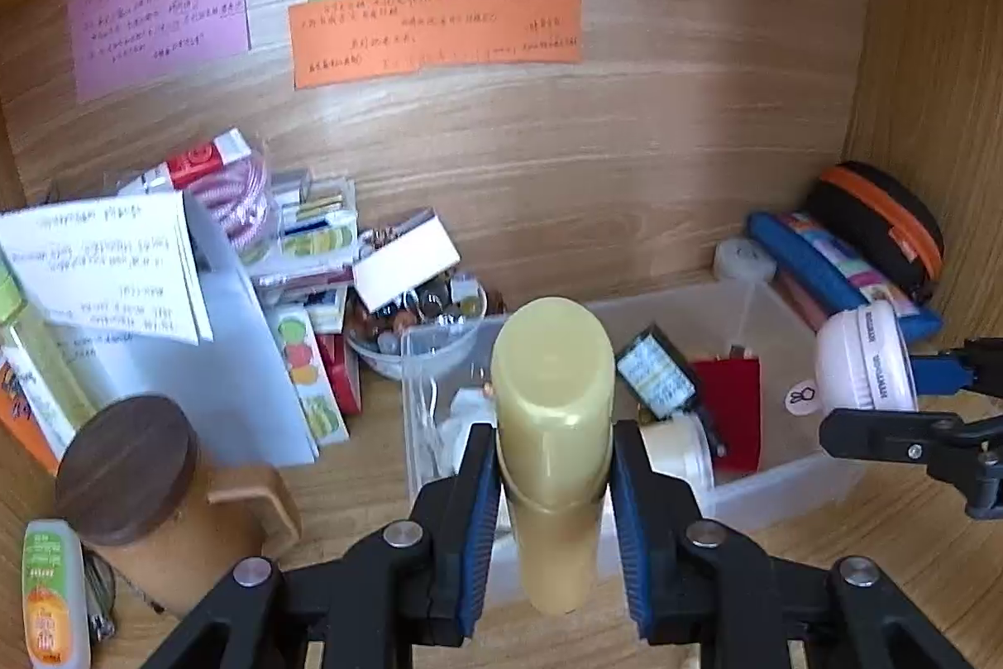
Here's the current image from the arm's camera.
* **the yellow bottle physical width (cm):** 2.4
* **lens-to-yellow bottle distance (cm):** 9.8
